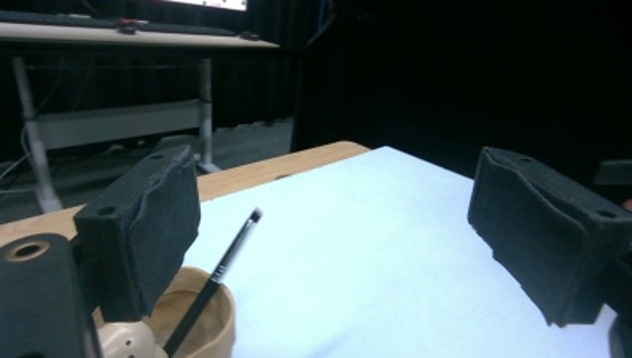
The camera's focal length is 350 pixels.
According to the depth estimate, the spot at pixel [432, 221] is 45.6 cm from the camera.
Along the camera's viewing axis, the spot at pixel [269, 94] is 272.0 cm out.
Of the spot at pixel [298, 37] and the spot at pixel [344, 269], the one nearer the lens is the spot at pixel [344, 269].
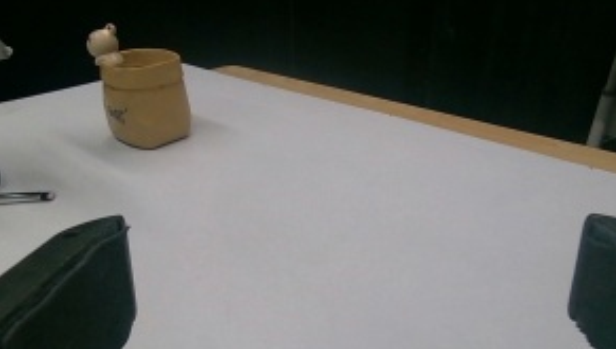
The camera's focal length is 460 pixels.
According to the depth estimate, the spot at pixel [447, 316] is 23.4 cm from the camera.
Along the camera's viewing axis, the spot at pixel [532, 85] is 194.7 cm out.
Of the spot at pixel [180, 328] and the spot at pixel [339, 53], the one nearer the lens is the spot at pixel [180, 328].
